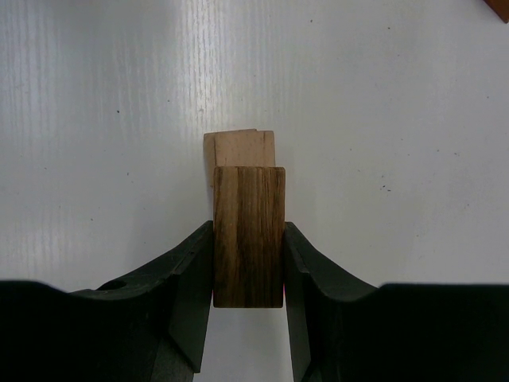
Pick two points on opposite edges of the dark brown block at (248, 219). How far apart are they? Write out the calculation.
Real size ≈ 5.7 cm
Edge pixels: (248, 306), (249, 167)
Size in pixels = √((249 - 248)² + (306 - 167)²) = 139 px
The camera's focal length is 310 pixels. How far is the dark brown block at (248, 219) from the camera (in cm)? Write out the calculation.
Distance from the camera = focal length × real size / size in pixels = 310 × 5.7 / 139 = 12.7 cm
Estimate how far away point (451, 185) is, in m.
0.232
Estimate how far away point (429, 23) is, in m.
0.218
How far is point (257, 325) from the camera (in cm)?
21.3
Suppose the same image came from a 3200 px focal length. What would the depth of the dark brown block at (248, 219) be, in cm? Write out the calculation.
Distance from the camera = focal length × real size / size in pixels = 3200 × 5.7 / 139 = 131.2 cm
